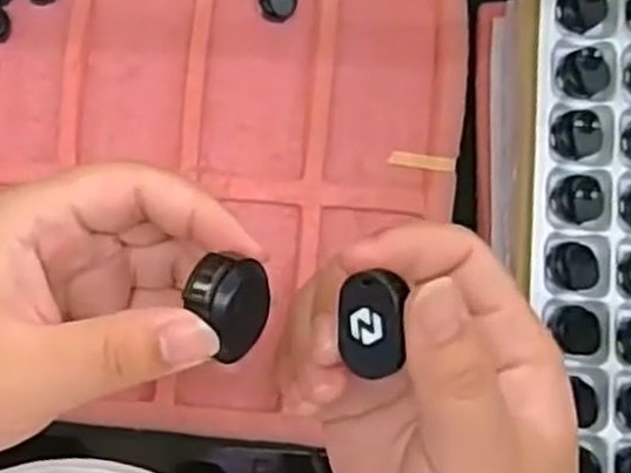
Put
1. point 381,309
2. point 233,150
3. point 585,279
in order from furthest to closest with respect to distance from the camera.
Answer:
1. point 233,150
2. point 585,279
3. point 381,309

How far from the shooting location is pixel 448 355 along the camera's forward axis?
0.220 m

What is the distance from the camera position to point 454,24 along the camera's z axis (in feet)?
2.158

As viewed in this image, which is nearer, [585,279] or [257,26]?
[585,279]

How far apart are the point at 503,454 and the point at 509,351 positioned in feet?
0.109

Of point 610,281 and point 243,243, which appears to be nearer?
point 243,243

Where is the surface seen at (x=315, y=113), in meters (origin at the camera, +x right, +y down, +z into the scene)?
(-0.003, -0.097, 0.641)

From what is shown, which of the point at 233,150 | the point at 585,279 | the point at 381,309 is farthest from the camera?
the point at 233,150

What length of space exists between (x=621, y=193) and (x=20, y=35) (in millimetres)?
444

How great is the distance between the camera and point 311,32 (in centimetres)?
64.1

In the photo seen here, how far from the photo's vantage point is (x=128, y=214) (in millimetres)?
228

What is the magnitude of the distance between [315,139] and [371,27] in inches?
3.86

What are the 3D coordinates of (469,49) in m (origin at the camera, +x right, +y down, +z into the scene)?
(0.113, -0.146, 0.666)

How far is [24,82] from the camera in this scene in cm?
60.4

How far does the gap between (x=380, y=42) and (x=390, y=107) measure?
0.168ft

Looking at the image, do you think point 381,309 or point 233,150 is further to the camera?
point 233,150

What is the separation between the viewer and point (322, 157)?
2.102 feet

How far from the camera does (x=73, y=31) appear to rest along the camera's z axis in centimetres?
60.4

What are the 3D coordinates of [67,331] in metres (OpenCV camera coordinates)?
(-0.065, 0.025, 0.204)

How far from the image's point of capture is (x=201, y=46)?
0.627m

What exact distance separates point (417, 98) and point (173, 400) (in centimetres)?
30.3

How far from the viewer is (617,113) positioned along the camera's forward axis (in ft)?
1.899

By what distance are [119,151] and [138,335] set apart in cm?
42.6
